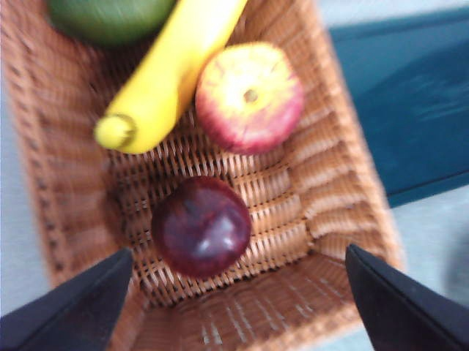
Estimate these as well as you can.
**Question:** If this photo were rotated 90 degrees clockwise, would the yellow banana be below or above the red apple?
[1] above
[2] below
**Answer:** [1]

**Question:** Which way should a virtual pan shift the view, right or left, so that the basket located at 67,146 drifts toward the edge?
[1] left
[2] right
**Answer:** [2]

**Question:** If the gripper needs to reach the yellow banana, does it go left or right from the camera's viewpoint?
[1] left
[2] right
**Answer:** [1]

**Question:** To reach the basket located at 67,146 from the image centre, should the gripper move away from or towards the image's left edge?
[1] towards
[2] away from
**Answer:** [1]

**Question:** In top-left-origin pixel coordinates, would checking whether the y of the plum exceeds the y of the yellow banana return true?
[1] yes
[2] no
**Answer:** [1]

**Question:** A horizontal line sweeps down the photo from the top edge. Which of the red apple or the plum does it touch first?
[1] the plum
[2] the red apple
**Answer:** [2]

